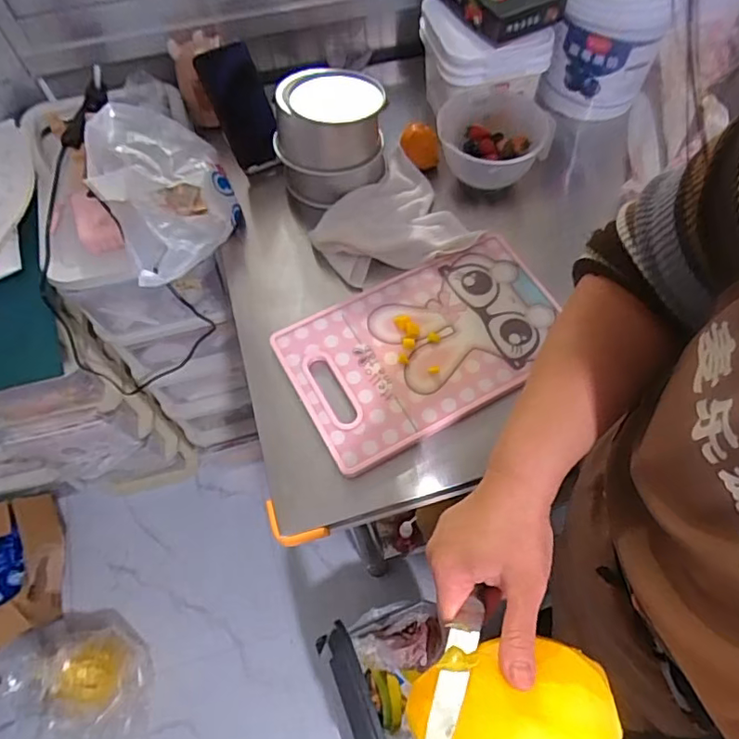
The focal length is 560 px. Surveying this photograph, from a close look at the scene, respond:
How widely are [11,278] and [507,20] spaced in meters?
0.79

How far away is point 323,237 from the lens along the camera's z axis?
78.7 cm

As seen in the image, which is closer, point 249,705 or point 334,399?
point 334,399

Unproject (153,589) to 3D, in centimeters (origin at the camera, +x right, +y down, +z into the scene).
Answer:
(-49.4, 51.1, 131.3)

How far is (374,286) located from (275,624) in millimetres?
885

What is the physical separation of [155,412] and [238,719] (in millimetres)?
667

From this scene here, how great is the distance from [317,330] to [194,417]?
598mm

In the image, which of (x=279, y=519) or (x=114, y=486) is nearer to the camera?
(x=279, y=519)

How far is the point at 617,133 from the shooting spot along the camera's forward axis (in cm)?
92.6

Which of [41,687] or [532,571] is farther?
[41,687]

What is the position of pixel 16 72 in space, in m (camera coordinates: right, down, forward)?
(-0.537, -0.452, 0.940)

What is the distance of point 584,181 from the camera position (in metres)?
0.92

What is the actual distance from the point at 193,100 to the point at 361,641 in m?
0.93

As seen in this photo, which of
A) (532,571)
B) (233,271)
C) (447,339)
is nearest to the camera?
(532,571)

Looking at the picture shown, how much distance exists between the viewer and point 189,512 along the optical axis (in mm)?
1389

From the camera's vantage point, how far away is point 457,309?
73.7 cm

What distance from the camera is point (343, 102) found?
2.639 feet

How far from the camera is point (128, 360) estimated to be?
1050mm

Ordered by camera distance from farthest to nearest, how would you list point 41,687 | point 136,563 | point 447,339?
point 136,563 > point 41,687 > point 447,339

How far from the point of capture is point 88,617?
50.47 inches

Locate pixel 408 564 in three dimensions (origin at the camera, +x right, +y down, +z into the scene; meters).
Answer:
(0.095, 0.455, 1.266)

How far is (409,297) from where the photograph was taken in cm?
75.3

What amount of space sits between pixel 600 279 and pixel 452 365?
1.026 feet
